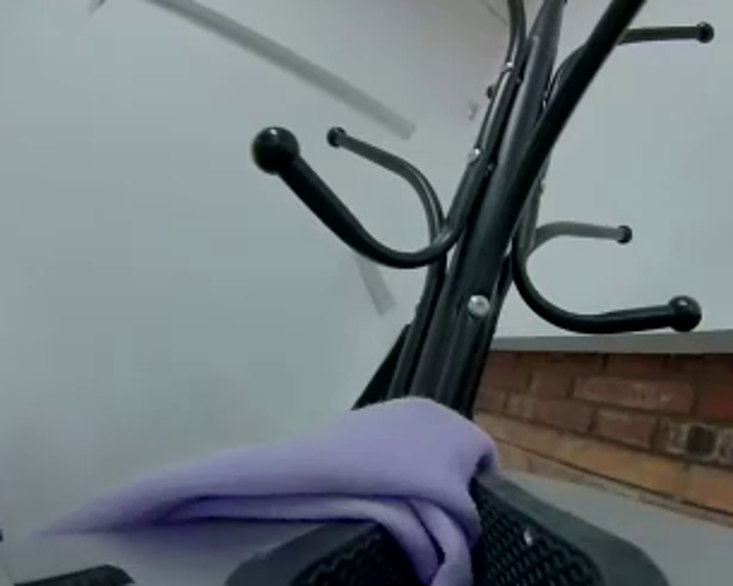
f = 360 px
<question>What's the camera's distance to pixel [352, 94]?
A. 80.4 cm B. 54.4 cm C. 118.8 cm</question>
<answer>C. 118.8 cm</answer>
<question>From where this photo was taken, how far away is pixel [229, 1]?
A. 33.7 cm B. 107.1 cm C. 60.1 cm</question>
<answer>B. 107.1 cm</answer>
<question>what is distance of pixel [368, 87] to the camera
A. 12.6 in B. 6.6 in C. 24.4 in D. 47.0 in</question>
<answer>D. 47.0 in</answer>
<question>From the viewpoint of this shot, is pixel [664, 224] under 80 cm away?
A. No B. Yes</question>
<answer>B. Yes</answer>
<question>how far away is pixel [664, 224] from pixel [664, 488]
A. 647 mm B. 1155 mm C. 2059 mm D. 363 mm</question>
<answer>D. 363 mm</answer>
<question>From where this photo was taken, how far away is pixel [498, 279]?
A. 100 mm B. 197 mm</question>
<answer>B. 197 mm</answer>
